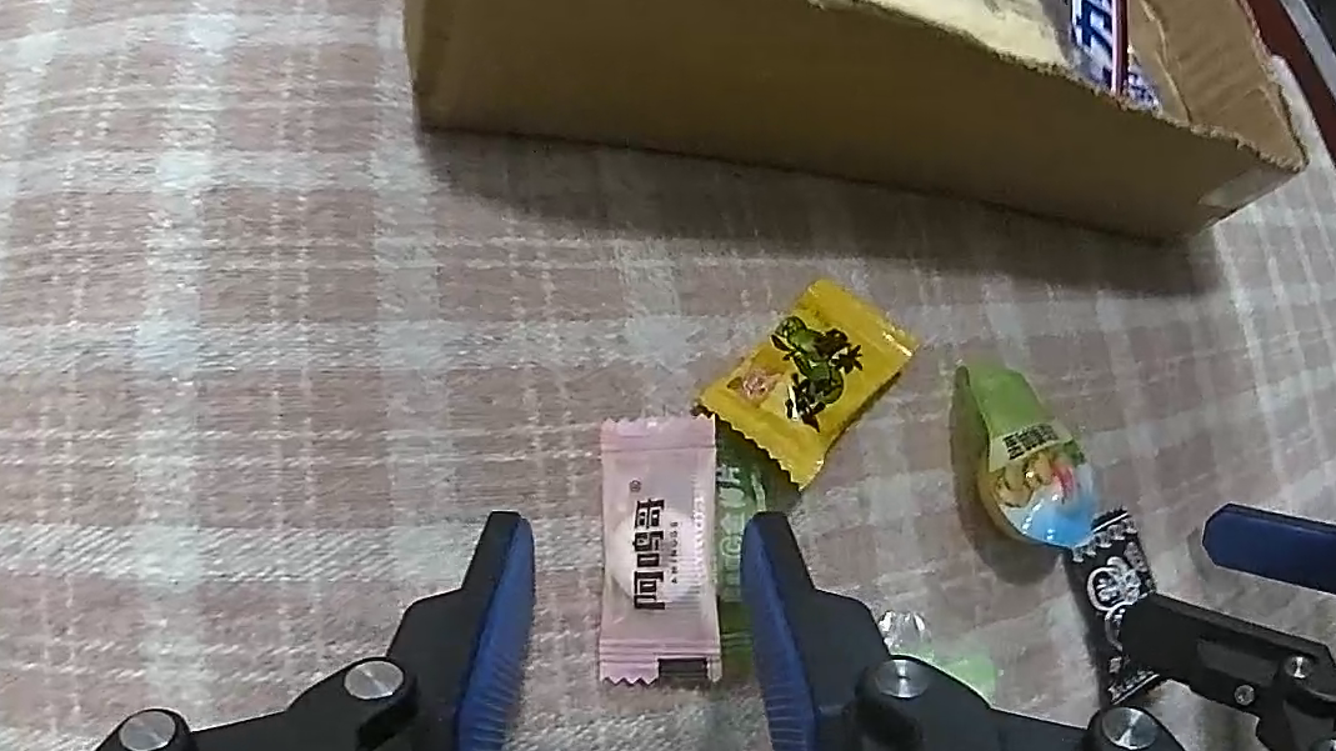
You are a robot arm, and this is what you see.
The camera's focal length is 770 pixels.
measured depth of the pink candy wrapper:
130 mm
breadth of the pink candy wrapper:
19 mm
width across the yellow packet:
24 mm
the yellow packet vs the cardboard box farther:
the yellow packet
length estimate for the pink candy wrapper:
48 mm
